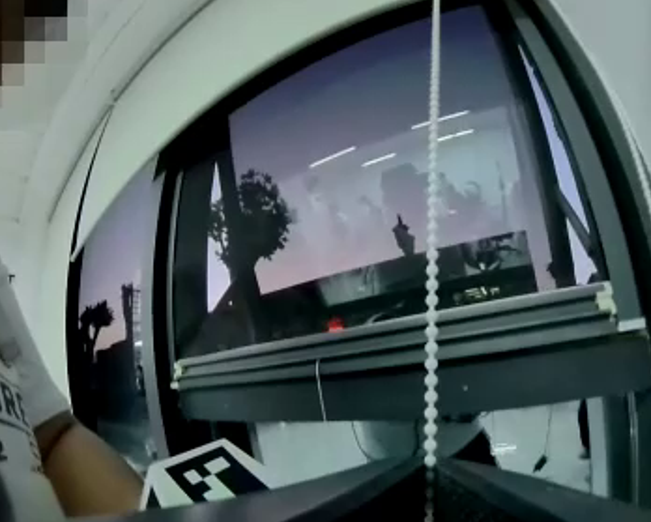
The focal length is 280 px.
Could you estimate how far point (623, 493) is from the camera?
0.173 meters
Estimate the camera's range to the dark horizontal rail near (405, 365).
0.319 meters
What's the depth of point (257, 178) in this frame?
0.637 meters
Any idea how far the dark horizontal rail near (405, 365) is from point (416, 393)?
0.040 meters
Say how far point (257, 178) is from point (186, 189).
0.217 meters
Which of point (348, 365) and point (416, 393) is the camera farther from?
point (348, 365)
